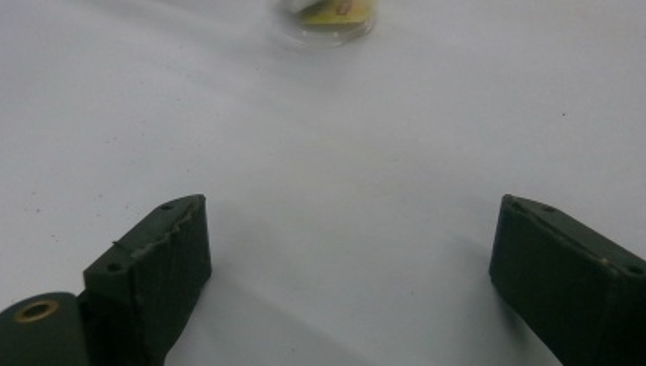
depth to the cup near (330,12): 16.1 cm
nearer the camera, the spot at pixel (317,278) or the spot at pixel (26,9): the spot at pixel (317,278)
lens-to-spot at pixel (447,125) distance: 13.4 cm
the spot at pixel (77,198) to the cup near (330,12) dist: 12.2 cm
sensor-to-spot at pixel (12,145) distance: 12.6 cm
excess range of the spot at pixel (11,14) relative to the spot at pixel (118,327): 11.0 cm
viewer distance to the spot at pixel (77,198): 11.4 cm
